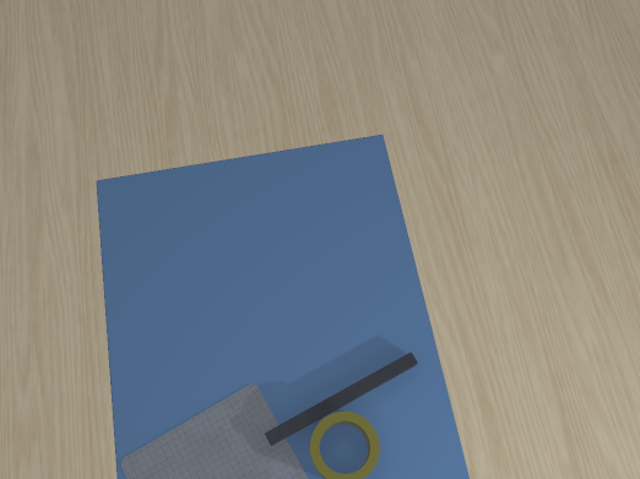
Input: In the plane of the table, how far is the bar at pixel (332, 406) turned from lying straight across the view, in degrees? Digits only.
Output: 29
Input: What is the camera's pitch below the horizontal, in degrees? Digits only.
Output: 69
